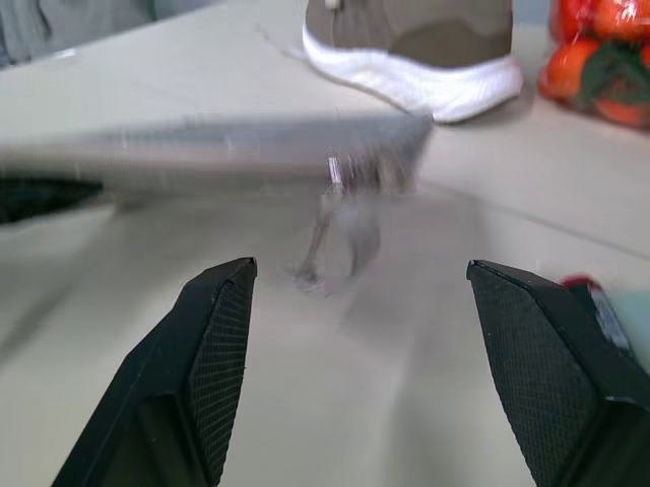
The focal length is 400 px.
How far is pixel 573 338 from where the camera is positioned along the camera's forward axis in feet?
0.20

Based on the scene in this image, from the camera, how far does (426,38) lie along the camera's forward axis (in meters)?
0.30

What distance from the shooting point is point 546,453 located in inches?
2.58

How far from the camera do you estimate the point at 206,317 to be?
0.07m

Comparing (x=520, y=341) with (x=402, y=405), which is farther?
(x=402, y=405)

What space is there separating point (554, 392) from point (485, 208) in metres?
0.20

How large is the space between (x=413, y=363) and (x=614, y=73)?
27.4cm

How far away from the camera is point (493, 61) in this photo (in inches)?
12.14

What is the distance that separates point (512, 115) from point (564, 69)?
4.8cm

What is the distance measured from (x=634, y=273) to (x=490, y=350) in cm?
15.9

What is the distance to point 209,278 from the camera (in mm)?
80

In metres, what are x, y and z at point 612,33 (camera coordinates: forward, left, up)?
(0.281, -0.206, 0.147)

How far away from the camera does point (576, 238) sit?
22.0 centimetres

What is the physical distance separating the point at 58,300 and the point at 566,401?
0.23m

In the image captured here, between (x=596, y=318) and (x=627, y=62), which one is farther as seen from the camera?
(x=627, y=62)

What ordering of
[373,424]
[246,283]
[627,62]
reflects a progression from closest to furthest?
1. [246,283]
2. [373,424]
3. [627,62]

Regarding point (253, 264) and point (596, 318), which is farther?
point (596, 318)

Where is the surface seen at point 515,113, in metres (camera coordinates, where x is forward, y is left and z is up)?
(0.337, -0.164, 0.110)

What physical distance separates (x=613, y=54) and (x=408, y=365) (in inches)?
11.02

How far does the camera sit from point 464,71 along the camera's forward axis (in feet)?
1.00

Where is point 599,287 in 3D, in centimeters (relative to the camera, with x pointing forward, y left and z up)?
(18.1, -12.6, -2.0)

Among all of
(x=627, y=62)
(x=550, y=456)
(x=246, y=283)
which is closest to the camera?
(x=550, y=456)

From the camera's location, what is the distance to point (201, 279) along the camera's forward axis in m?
0.08
